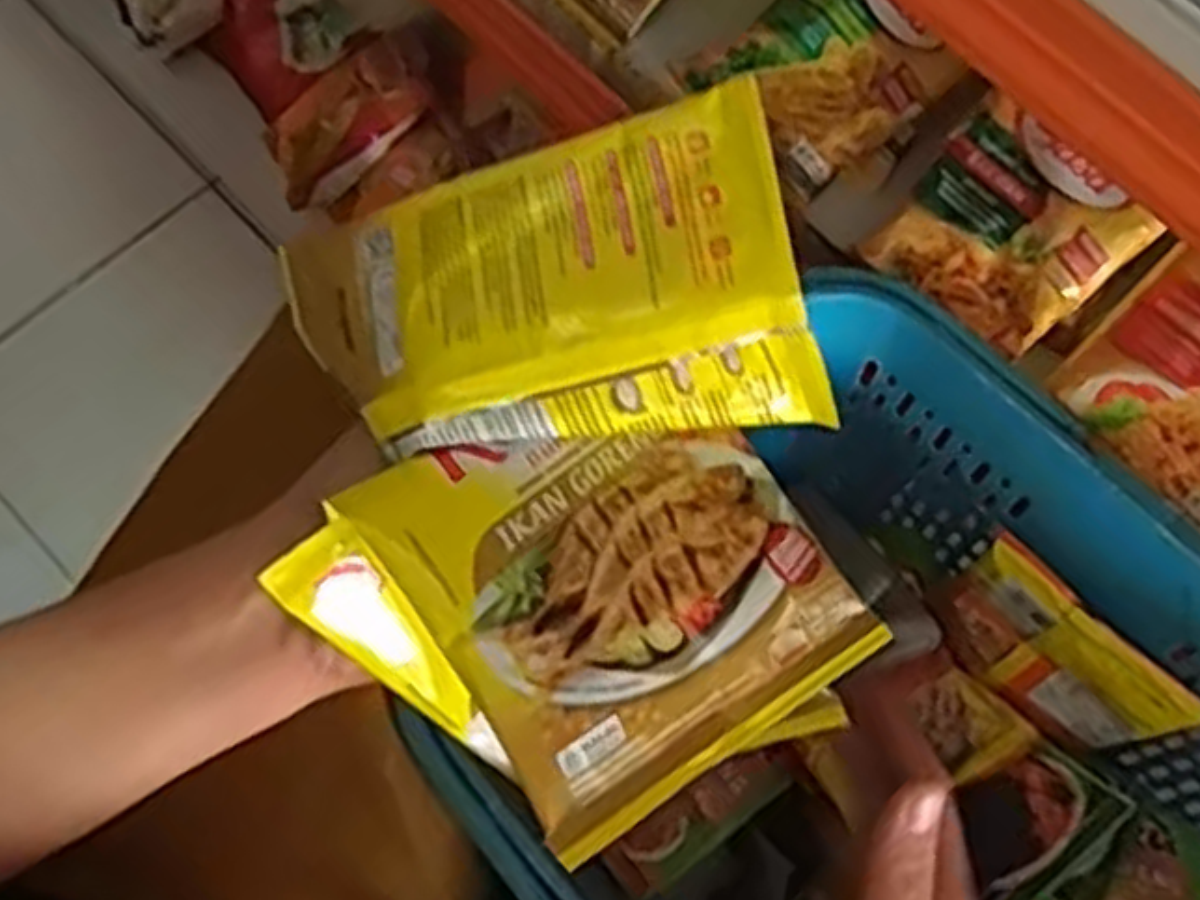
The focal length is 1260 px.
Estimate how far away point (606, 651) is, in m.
0.307
